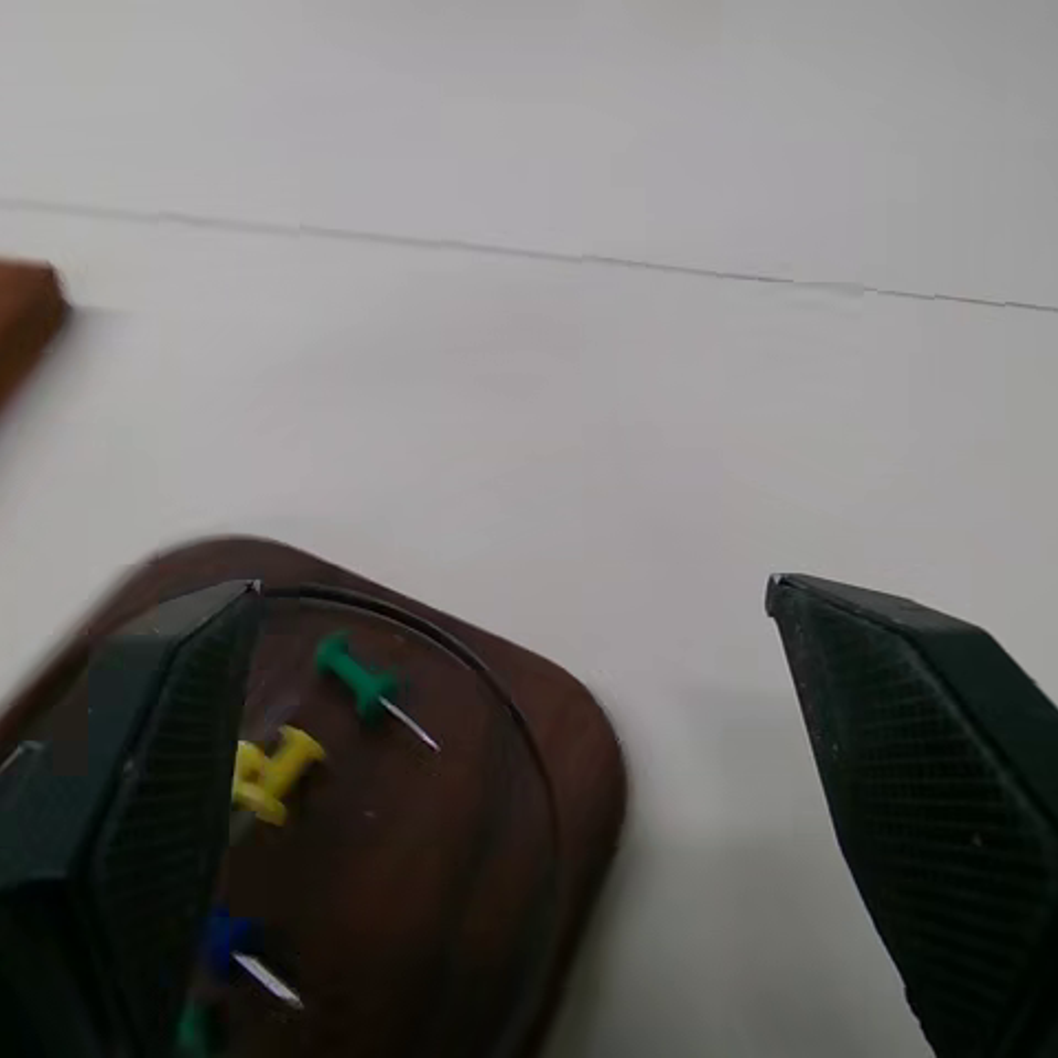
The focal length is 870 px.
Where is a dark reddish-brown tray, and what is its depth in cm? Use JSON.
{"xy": [419, 902], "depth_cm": 11.3}
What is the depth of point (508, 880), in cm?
11.4
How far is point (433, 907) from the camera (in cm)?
11.2
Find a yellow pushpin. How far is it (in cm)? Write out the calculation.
Location: (267, 776)
Edges: (246, 808), (296, 728)
Span in the image = sqrt((296 - 246)**2 + (808 - 728)**2) = 94 px
Real span ~ 1.3 cm
Depth = focal length * real span / span in the image = 870 * 1.3 / 94 = 12.0 cm
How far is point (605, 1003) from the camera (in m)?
0.113
